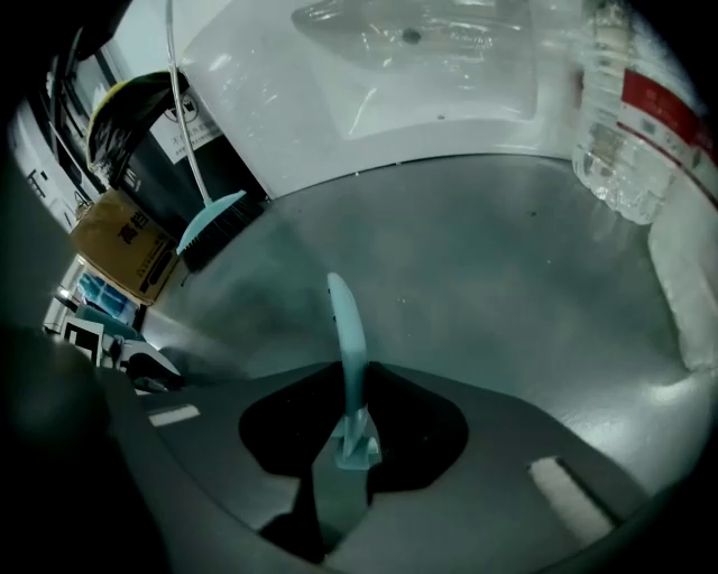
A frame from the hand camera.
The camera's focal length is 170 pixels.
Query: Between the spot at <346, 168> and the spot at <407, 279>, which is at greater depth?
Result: Of the spot at <346, 168> and the spot at <407, 279>, the camera is farther from the spot at <346, 168>.
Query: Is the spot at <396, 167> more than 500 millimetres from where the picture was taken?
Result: Nope
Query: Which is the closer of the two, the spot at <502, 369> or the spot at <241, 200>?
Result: Checking the spot at <502, 369> against the spot at <241, 200>, the one with less depth is the spot at <502, 369>.
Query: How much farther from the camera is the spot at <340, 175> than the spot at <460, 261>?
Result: Along the optical axis, the spot at <340, 175> is offset behind the spot at <460, 261> by 190 millimetres.
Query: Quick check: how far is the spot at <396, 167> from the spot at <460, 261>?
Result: Measured in 3D, the distance from the spot at <396, 167> to the spot at <460, 261> is 274 millimetres.
